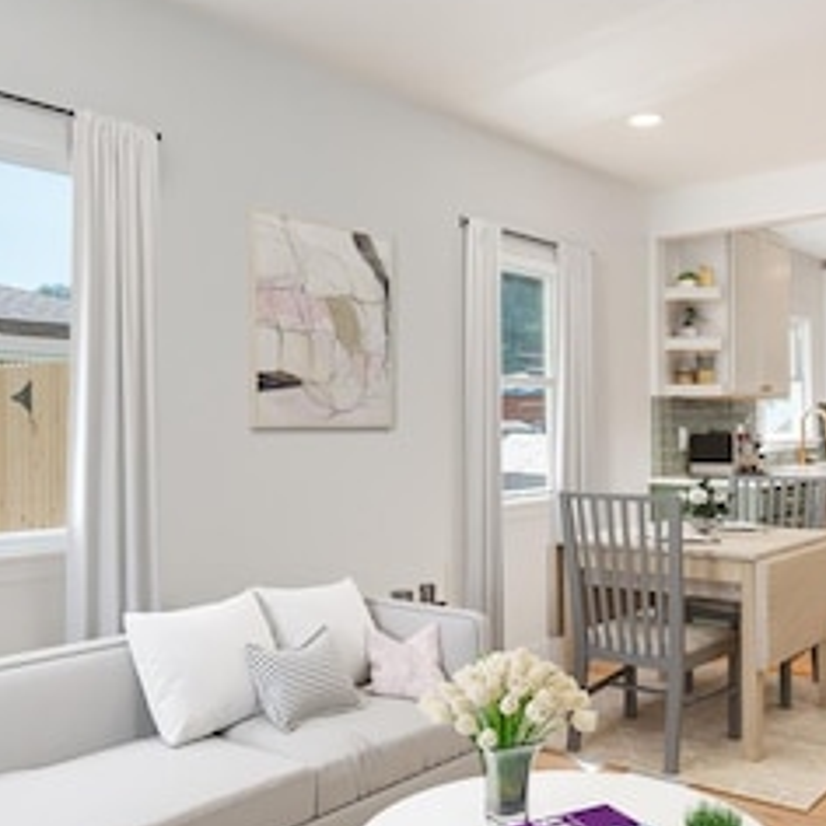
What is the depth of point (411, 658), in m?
3.301
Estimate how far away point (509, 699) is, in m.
2.143
